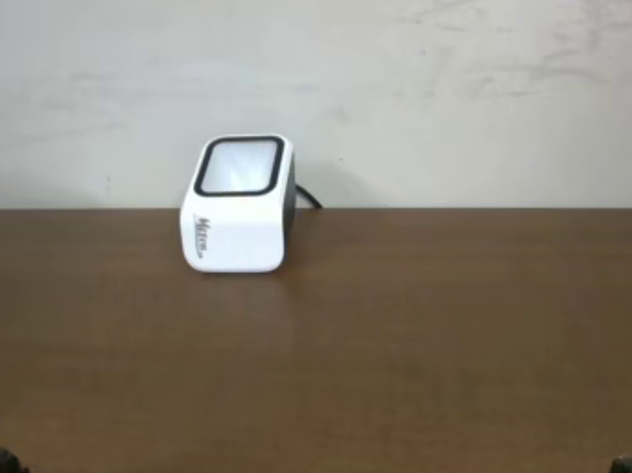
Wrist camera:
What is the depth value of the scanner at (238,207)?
0.505 metres
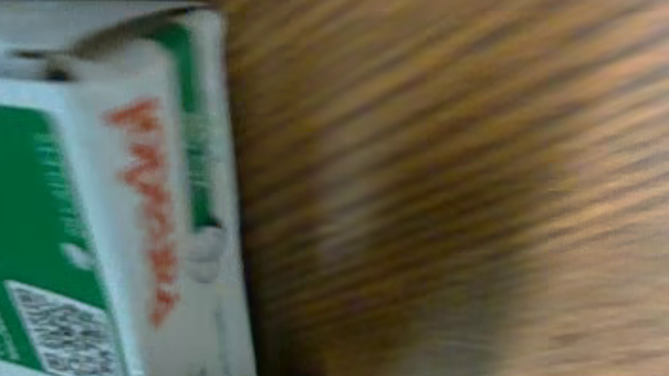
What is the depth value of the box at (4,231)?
0.062 metres
